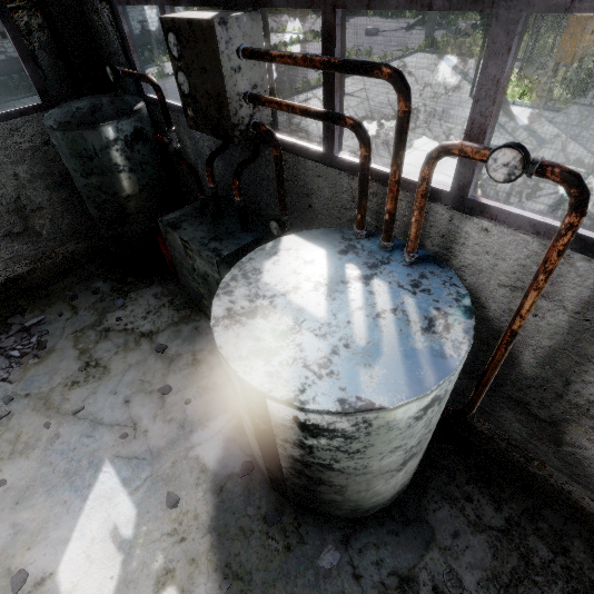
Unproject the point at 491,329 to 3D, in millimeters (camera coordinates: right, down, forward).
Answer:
(1670, 288, 3084)

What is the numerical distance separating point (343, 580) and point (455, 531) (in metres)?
1.18

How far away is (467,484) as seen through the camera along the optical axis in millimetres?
3714

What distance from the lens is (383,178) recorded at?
3.16 meters

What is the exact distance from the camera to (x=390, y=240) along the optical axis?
3.13 meters

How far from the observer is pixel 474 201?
8.77ft

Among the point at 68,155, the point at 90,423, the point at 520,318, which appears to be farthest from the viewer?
the point at 68,155

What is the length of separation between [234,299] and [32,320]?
199 inches

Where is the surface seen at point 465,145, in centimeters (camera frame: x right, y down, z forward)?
(105, -94, 227)

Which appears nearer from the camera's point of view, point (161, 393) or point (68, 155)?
point (161, 393)

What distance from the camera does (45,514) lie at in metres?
3.73

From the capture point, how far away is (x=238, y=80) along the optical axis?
11.2 ft

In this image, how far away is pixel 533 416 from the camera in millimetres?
3227

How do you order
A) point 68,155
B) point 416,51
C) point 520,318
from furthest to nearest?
point 416,51
point 68,155
point 520,318

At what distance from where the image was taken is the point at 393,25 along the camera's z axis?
87.5 feet

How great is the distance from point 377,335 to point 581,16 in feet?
53.1

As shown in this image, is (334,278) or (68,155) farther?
(68,155)

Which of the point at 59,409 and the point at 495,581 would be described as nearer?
the point at 495,581

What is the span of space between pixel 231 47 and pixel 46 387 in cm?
490

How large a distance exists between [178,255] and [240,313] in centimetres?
275

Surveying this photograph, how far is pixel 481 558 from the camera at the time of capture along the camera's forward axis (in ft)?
10.6

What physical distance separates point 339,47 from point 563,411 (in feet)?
11.4

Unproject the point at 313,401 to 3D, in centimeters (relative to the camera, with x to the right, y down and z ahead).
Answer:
(10, 63, 214)
